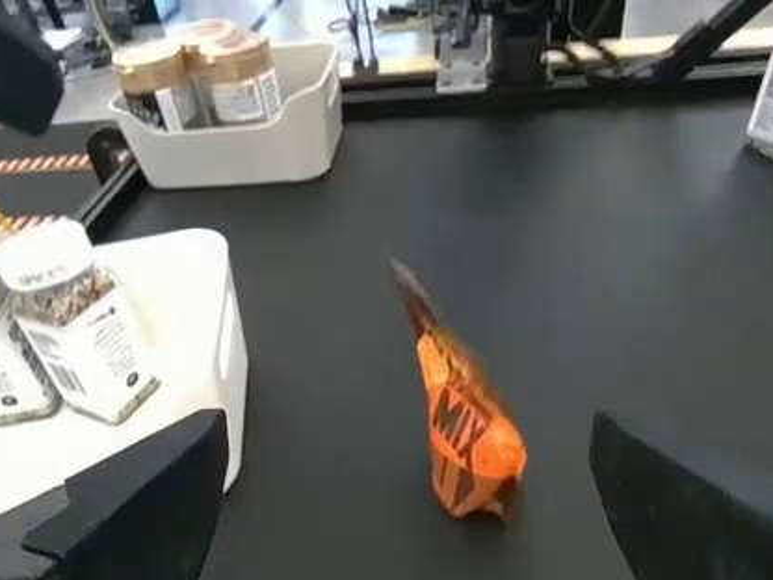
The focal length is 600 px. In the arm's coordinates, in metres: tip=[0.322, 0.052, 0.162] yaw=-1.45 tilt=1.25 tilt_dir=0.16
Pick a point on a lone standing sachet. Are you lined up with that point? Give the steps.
Lone standing sachet: pixel (461, 426)
Spot straight below the gripper: below the image
Error right in the image ~ 0.021 m
Error up in the image ~ 0.104 m
Image right, in the arm's axes = (cos(yaw), sin(yaw)) = (cos(-1.45), sin(-1.45)) = (0.121, -0.993)
Image up, in the arm's axes = (-sin(yaw), cos(yaw)) = (0.993, 0.121)
Move = error right * image right + error up * image up = 0.021 * (0.121, -0.993) + 0.104 * (0.993, 0.121) = (0.106, -0.008) m
New position = tip + move = (0.322, 0.052) + (0.106, -0.008) = (0.428, 0.044) m
Length of the move = sqrt(0.106**2 + (-0.008)**2) = 0.106 m
Lined up (within 0.02 m)? 0.106 >= 0.02, so no
